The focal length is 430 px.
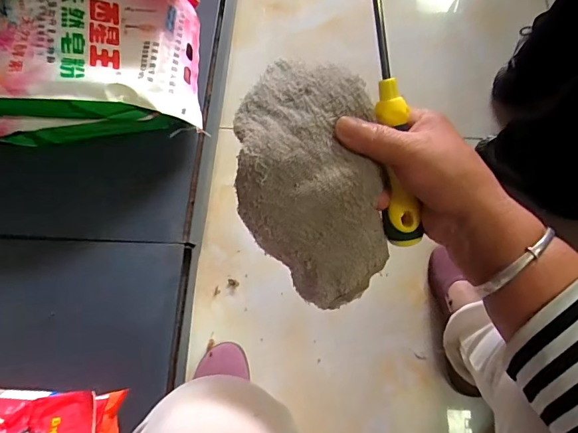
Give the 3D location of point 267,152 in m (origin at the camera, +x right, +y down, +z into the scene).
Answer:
(-0.014, -0.041, 0.280)

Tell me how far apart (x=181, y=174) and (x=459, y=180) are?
47.3cm

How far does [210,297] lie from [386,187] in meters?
0.511

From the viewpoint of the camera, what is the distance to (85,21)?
0.613 metres

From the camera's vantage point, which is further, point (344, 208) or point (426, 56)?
point (426, 56)

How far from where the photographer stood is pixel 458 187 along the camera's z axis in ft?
0.827

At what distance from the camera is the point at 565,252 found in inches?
9.95

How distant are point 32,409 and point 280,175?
1.109 feet

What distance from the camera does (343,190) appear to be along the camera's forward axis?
271 millimetres

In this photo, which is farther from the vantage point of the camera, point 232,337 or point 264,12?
point 264,12

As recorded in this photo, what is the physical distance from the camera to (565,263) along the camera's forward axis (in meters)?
0.248

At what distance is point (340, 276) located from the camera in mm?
295

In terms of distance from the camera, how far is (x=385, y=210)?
302 millimetres

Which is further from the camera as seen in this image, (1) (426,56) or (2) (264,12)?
(1) (426,56)

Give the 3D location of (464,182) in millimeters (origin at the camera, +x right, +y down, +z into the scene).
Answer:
(103, -20, 253)

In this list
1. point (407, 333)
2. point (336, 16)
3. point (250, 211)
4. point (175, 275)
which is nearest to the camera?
point (250, 211)

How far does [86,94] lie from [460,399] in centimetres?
69.6

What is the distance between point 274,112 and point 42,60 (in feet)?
1.492

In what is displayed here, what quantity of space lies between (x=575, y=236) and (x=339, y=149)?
653 millimetres

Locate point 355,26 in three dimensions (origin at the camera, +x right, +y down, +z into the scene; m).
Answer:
(0.132, -0.377, 0.857)

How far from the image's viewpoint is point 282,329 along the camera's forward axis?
72.6 cm

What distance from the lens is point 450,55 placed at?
100.2cm

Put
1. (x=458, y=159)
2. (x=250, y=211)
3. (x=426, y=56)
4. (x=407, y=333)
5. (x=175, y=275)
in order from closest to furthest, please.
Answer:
1. (x=458, y=159)
2. (x=250, y=211)
3. (x=175, y=275)
4. (x=407, y=333)
5. (x=426, y=56)
